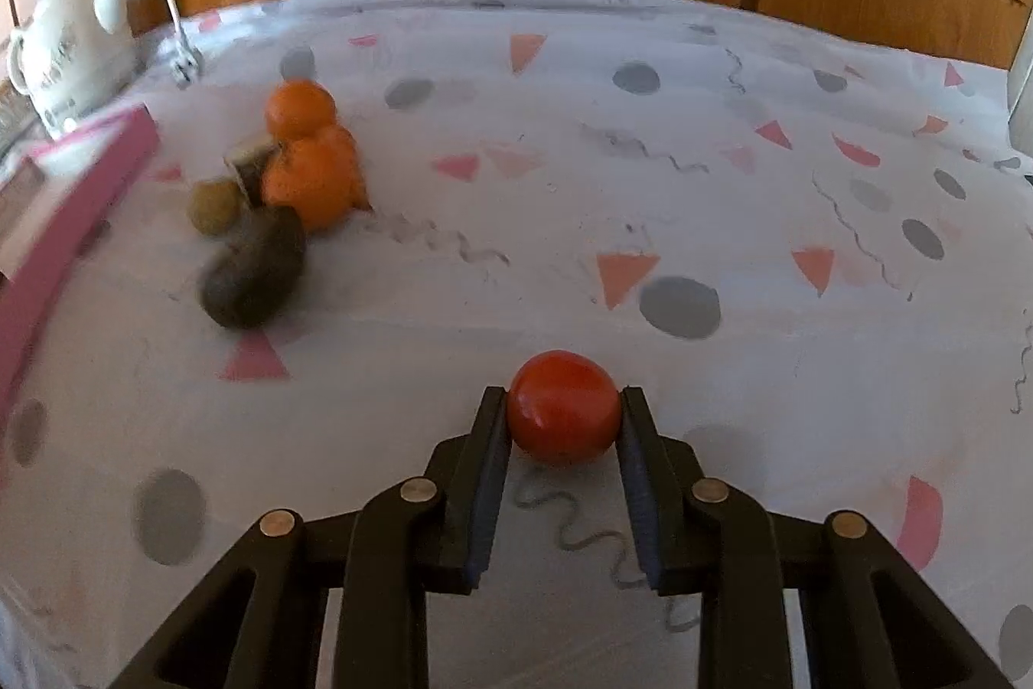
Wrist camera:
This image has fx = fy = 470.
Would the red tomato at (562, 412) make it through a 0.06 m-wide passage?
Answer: Yes
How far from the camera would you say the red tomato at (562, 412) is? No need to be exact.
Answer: About 10 cm
